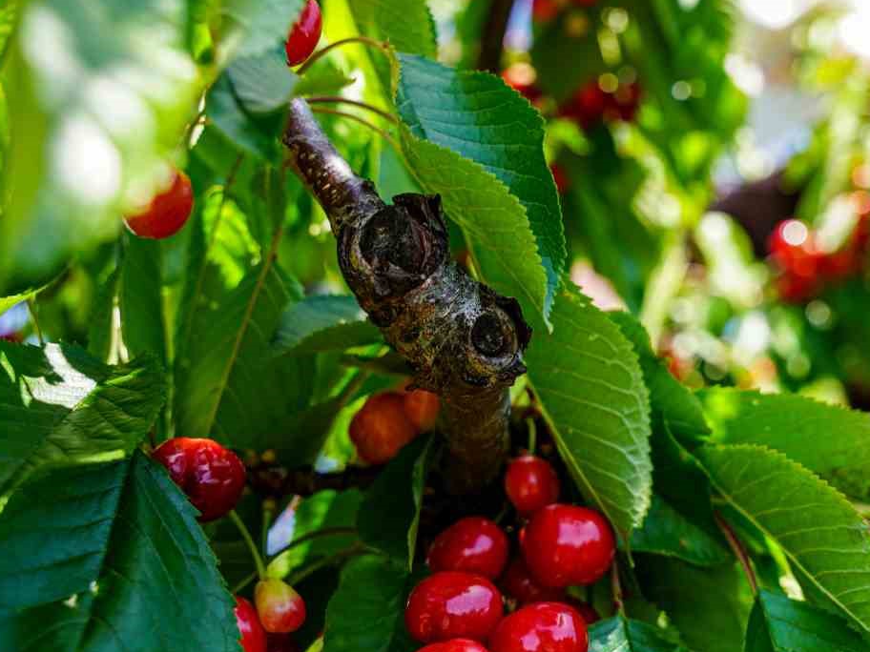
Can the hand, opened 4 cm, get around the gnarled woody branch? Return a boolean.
True

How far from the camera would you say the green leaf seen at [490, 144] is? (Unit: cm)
The green leaf seen at [490, 144] sits about 36.0 cm away.

